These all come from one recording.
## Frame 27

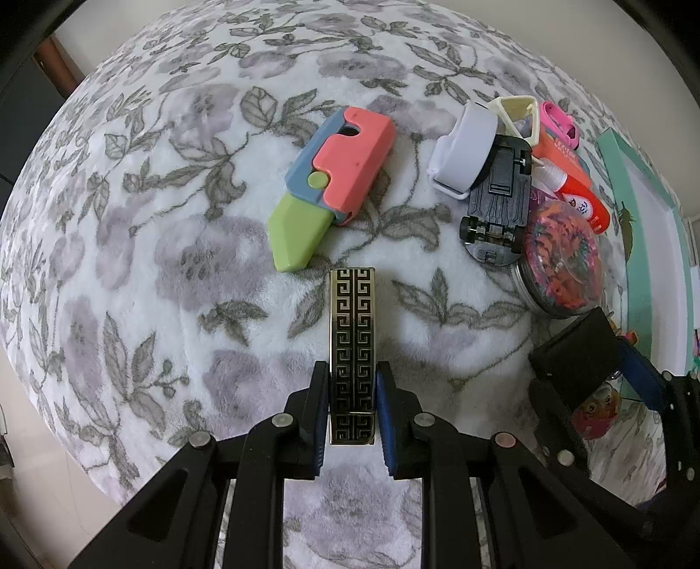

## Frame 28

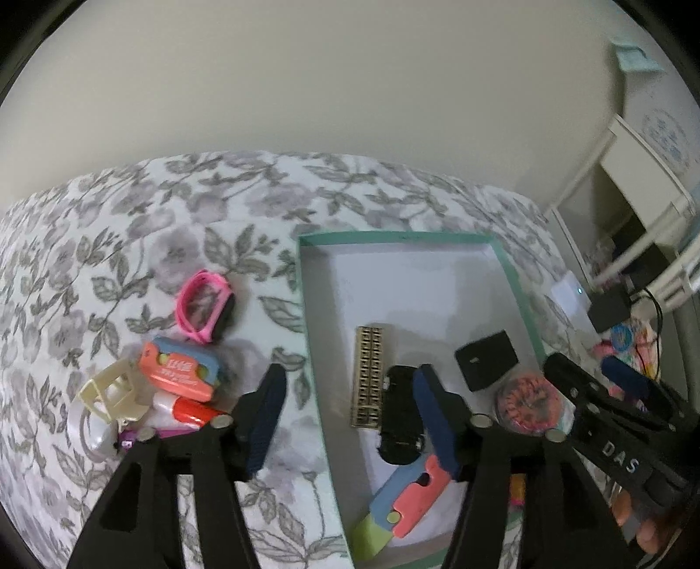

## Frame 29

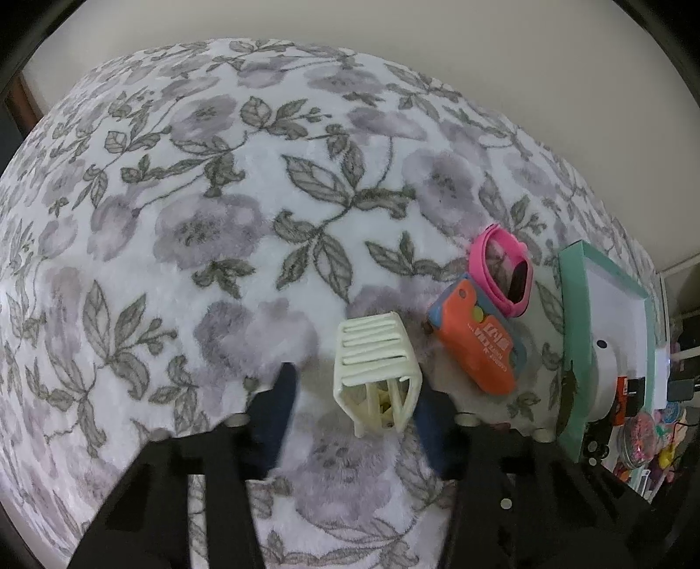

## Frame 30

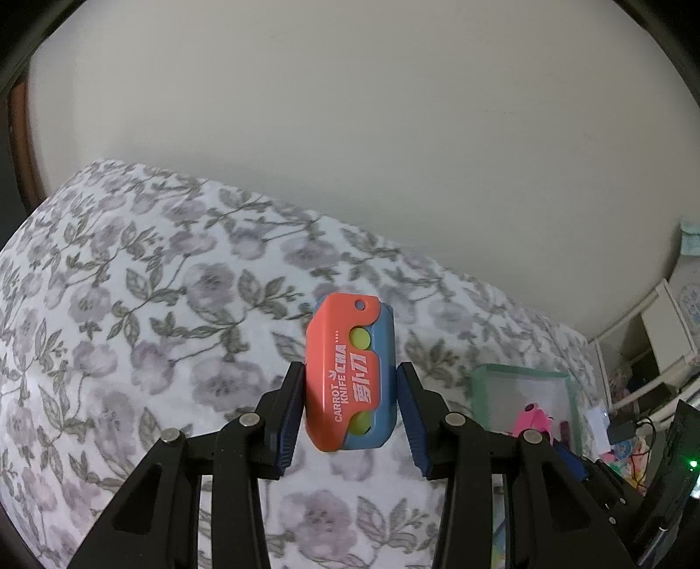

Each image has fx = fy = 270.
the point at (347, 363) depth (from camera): 110 mm
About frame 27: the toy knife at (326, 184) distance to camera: 123 mm
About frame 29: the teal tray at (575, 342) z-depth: 157 mm
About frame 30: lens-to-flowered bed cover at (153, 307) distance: 245 mm
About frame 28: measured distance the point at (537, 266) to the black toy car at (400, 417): 317 mm
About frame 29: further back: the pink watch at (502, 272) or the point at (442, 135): the point at (442, 135)
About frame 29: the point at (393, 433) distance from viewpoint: 135 mm
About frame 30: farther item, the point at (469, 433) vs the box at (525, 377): the box at (525, 377)
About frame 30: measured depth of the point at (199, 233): 322 mm
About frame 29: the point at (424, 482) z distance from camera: 129 mm
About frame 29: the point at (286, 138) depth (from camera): 169 mm
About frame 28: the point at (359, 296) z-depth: 247 mm
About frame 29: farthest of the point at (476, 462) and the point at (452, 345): the point at (452, 345)
